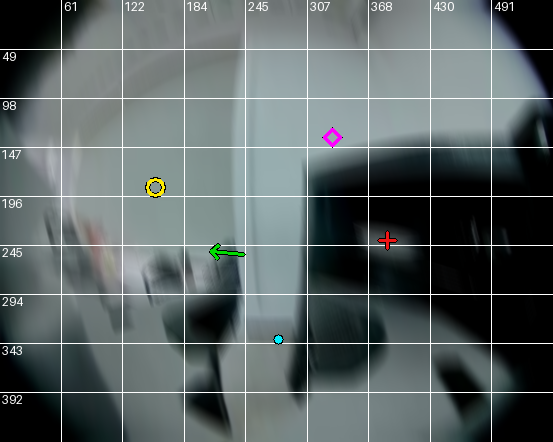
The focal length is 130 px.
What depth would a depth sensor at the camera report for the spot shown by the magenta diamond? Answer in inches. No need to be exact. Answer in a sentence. I'd estimate 23in.
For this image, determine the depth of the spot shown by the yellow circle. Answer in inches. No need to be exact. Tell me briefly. 36in from the camera.
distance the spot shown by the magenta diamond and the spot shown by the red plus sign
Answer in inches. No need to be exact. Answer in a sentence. I'd say 23in.
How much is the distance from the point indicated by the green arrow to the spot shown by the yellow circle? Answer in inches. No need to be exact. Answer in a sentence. That's roughly 30in.
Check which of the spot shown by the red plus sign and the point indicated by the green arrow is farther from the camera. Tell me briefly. The point indicated by the green arrow, by depth.
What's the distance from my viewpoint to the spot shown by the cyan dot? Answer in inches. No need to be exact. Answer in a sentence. It's roughly 31in from the lens.
